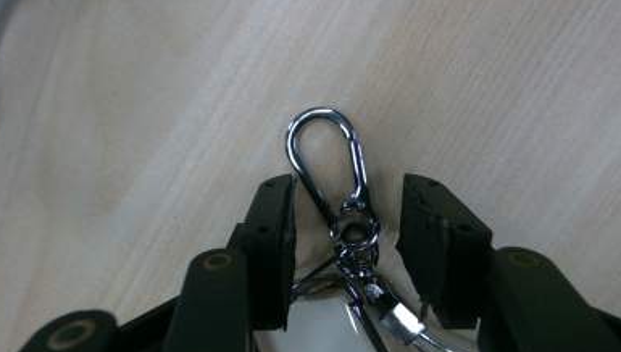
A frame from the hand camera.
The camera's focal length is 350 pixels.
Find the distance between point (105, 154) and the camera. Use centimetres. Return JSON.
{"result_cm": 11.6}
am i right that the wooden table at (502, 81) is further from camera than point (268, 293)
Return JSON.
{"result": true}
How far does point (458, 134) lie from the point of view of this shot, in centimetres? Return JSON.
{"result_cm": 10.9}
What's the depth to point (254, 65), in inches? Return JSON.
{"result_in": 4.3}
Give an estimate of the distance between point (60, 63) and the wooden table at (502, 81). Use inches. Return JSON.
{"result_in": 5.4}
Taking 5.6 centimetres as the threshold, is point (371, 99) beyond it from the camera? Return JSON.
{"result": true}
